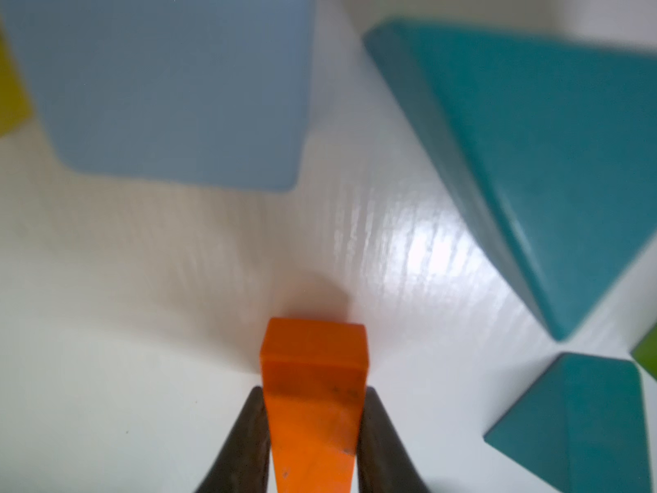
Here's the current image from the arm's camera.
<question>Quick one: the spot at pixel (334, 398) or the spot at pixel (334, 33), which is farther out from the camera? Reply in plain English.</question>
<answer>It's the spot at pixel (334, 398).</answer>
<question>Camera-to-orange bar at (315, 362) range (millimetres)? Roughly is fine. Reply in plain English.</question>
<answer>Around 70 millimeters.</answer>
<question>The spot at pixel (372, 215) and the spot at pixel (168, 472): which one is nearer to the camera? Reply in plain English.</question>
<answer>It's the spot at pixel (372, 215).</answer>
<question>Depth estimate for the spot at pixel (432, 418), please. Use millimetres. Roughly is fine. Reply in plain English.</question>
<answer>Approximately 120 millimeters.</answer>
